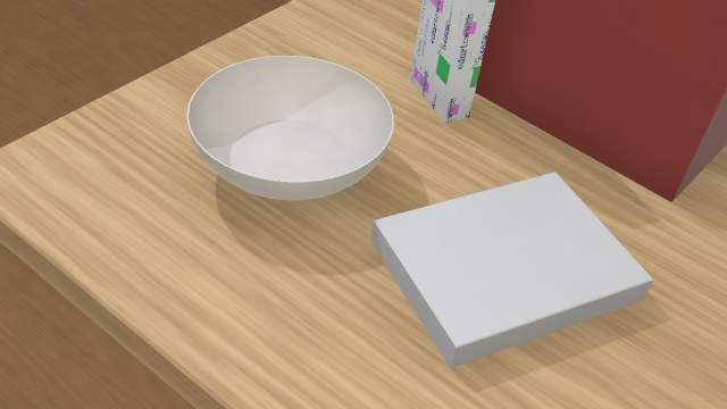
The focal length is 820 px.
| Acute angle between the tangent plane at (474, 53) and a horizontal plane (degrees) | 90 |
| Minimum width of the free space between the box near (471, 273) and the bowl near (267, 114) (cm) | 2.7 |
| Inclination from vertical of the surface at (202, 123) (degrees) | 33 |
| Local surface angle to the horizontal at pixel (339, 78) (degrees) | 72 |
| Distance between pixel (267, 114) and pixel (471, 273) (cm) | 19.9 |
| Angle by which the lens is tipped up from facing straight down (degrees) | 47 |
